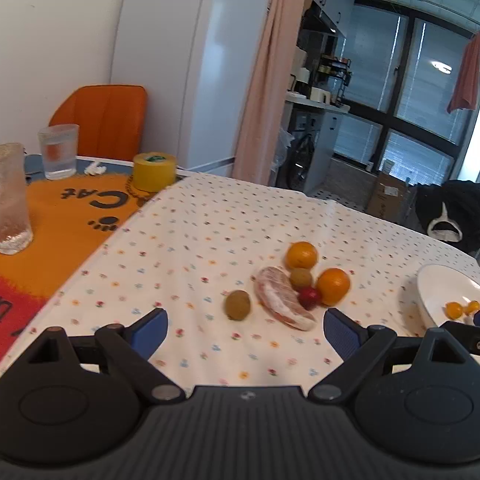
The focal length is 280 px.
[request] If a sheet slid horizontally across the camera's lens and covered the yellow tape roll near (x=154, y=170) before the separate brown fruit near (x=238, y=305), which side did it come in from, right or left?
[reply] left
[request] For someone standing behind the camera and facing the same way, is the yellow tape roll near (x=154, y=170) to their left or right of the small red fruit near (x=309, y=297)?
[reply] left
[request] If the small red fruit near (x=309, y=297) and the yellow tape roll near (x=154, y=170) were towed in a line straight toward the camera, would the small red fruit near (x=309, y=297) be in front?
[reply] yes
